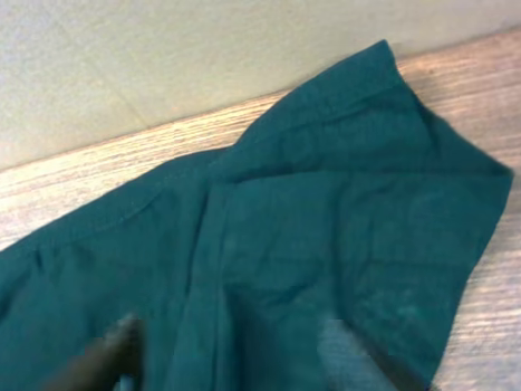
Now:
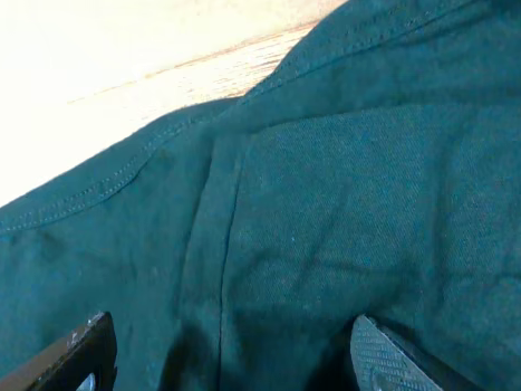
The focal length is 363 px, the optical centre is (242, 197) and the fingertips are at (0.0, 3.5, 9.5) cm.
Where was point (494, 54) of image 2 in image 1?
[370, 132]
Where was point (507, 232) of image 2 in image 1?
[368, 239]
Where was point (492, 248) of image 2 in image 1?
[362, 247]
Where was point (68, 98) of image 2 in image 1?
[86, 144]
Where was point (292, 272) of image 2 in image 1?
[255, 263]
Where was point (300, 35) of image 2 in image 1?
[259, 104]
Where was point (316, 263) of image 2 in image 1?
[269, 258]
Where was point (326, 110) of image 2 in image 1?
[274, 163]
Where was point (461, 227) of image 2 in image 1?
[346, 237]
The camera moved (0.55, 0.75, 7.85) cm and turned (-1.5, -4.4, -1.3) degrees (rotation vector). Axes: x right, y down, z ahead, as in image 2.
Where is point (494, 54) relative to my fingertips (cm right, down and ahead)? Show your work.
In image 1: (370, 132)
Lens distortion: small
Corrected for the turn = (370, 132) rotated by (1.5, 4.4, 1.3) degrees = (405, 123)
Shift in x = 405 - 494 = -89 px
Pixels from centre = 405 - 242 = 163 px
Depth = (focal length * move right - pixels from centre * move ahead) / shift = (363 * 0.55 - 163 * 7.85) / (-89) = (199.65 - 1279.55) / (-89) = -1079.9 / (-89) = 12.1 cm
Right of the camera = (x - centre x) * depth / focal length = (494 - 242) * 12.1 / 363 = 8.4 cm
Down from the camera = (y - centre y) * depth / focal length = (54 - 197) * 12.1 / 363 = -4.8 cm
Offset = (right, down, depth) - fingertips = (8.4, -4.8, 12.1) - (0.0, 3.5, 9.5) = (8.4, -8.3, 2.6) cm
Between the fingers? no
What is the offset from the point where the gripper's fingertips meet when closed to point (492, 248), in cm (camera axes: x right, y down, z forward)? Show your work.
In image 1: (362, 247)
Lens distortion: small
Corrected for the turn = (362, 247) rotated by (1.5, 4.4, 1.3) degrees = (392, 242)
Shift in x = 392 - 492 = -100 px
Pixels from centre = 392 - 242 = 150 px
Depth = (focal length * move right - pixels from centre * move ahead) / shift = (363 * 0.55 - 150 * 7.85) / (-100) = (199.65 - 1177.5) / (-100) = -977.85 / (-100) = 9.8 cm
Right of the camera = (x - centre x) * depth / focal length = (492 - 242) * 9.8 / 363 = 6.7 cm
Down from the camera = (y - centre y) * depth / focal length = (248 - 197) * 9.8 / 363 = 1.4 cm
Offset = (right, down, depth) - fingertips = (6.7, 1.4, 9.8) - (0.0, 3.5, 9.5) = (6.7, -2.1, 0.3) cm
Between the fingers? no
